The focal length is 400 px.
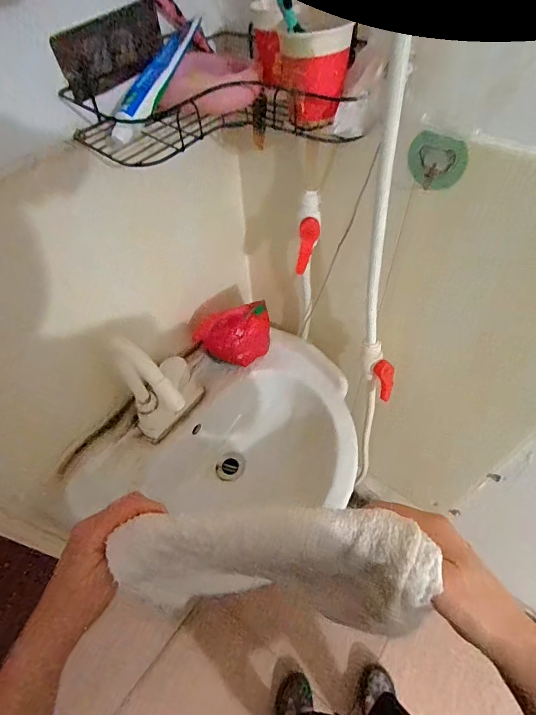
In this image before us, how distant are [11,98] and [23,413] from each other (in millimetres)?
407

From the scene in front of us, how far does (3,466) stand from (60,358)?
7.06 inches

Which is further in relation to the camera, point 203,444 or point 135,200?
point 203,444

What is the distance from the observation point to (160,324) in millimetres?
730

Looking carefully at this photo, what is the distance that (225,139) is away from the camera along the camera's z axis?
60.2 cm

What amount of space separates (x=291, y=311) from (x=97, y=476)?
469 mm

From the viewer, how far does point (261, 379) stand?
831mm

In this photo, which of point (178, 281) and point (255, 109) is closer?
point (255, 109)

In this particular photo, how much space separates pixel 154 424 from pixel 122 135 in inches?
18.15

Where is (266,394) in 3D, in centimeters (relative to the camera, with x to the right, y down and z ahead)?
(-0.4, 7.9, 84.2)

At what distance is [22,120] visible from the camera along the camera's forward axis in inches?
15.01

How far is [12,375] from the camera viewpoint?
54.1cm

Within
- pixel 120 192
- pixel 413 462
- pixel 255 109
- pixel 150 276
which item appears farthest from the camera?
pixel 413 462

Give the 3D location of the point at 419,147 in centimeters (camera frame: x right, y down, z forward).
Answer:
(16.9, -23.5, 44.2)

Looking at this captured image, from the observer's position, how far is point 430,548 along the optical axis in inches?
10.75

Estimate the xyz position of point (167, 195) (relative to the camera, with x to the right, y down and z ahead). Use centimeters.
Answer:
(-15.1, -24.2, 59.3)

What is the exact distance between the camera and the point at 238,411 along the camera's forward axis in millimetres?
834

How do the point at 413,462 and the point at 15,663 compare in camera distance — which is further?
the point at 413,462

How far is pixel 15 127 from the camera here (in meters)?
0.379

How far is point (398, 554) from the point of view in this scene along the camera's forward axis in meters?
0.275

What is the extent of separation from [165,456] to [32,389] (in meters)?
0.266

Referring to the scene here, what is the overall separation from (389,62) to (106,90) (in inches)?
11.72

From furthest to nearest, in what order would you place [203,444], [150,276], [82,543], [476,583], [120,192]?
[203,444]
[150,276]
[120,192]
[82,543]
[476,583]
